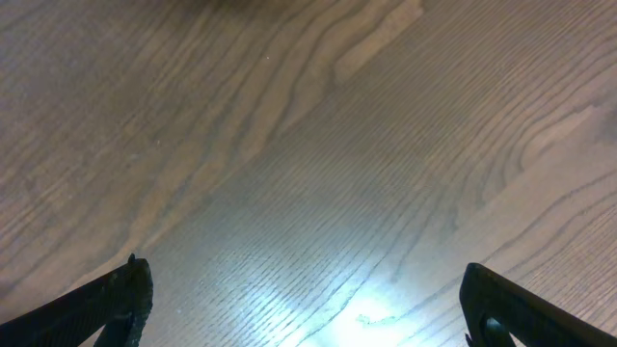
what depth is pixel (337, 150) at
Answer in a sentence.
I'd estimate 0.279 m.
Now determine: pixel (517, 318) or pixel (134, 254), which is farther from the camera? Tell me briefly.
Pixel (134, 254), I'd say.
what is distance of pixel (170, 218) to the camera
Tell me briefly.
0.272 m.
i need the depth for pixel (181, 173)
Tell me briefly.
Maybe 0.269 m.
